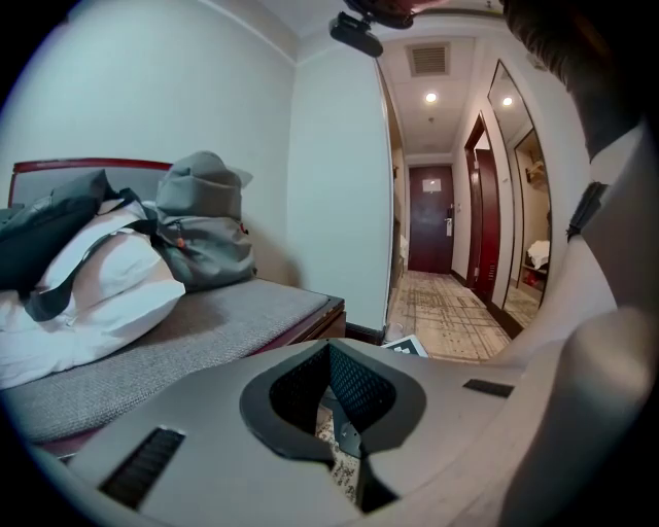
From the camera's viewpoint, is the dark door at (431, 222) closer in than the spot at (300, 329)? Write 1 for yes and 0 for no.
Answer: 0
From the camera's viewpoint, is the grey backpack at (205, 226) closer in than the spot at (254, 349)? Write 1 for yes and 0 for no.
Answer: 0
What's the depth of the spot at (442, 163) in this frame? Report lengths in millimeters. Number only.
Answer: 2112
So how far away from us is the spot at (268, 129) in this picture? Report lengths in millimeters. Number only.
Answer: 745
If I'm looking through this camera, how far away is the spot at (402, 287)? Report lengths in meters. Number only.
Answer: 1.794
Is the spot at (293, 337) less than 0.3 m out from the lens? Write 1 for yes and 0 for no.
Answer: 1
